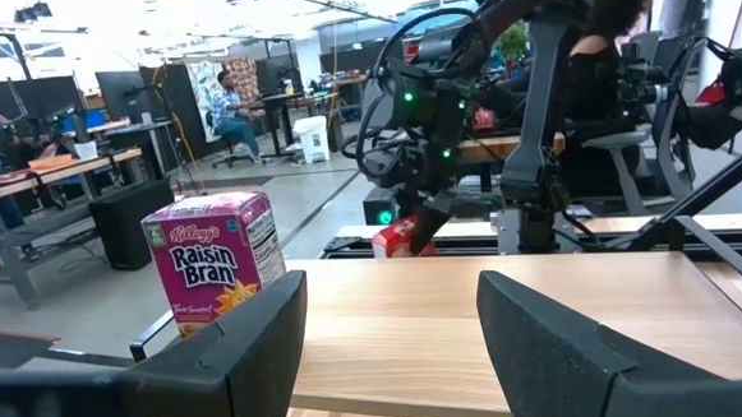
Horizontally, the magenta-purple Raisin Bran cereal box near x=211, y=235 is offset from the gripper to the left.
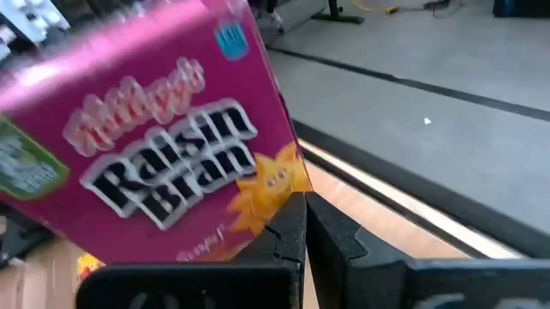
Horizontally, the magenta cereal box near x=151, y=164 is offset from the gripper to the left.
